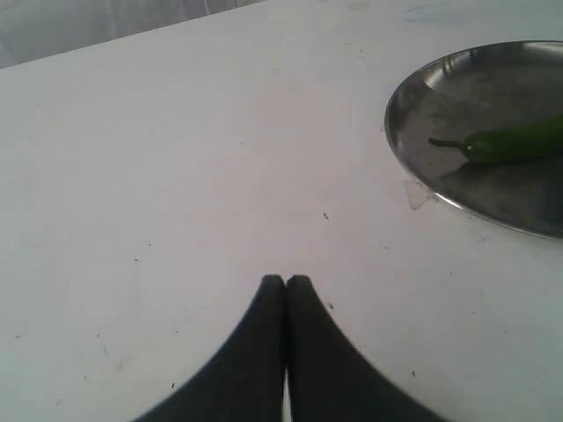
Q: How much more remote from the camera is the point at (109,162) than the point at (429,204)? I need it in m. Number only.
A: 0.101
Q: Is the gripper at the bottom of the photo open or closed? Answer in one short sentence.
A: The gripper is closed.
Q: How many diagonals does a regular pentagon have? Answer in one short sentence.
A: A regular pentagon has five diagonals.
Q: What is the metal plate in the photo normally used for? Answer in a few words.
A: Holding or serving food
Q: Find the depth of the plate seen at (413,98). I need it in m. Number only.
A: 0.390
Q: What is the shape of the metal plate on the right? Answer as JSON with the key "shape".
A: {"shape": "round"}
